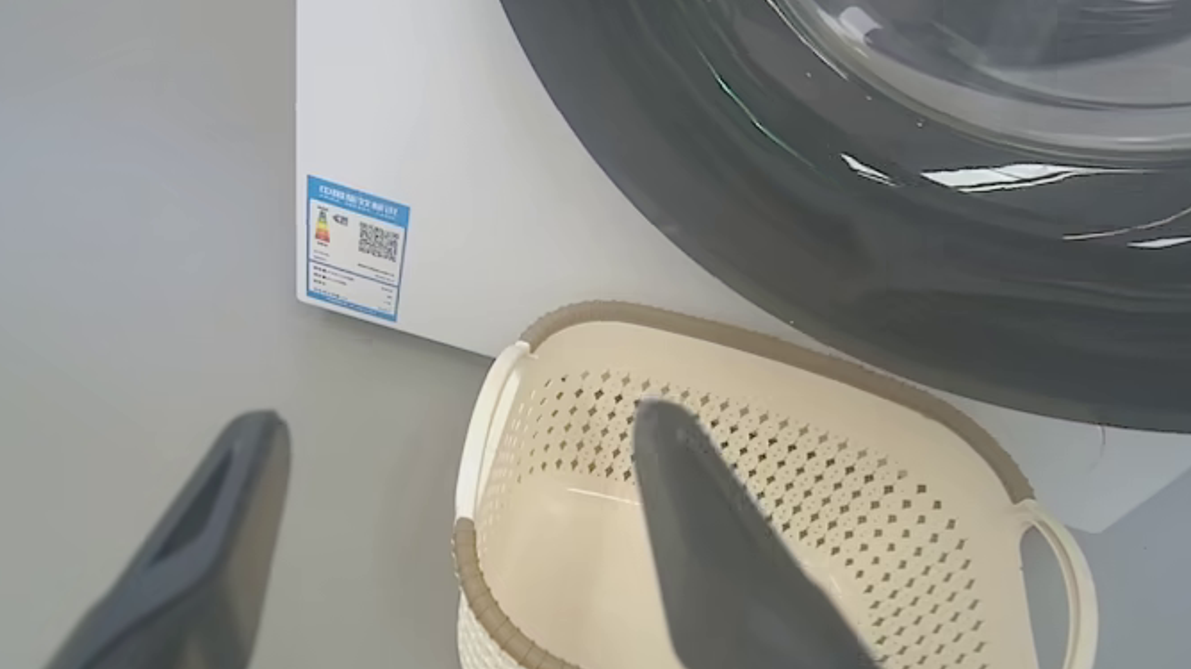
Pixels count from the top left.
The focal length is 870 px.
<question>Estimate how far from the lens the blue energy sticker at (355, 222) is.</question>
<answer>20.9 inches</answer>
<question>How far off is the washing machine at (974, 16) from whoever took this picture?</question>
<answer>15.7 inches</answer>
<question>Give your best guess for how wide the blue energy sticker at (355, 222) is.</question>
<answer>2.5 inches</answer>
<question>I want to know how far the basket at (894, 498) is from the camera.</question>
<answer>19.6 inches</answer>
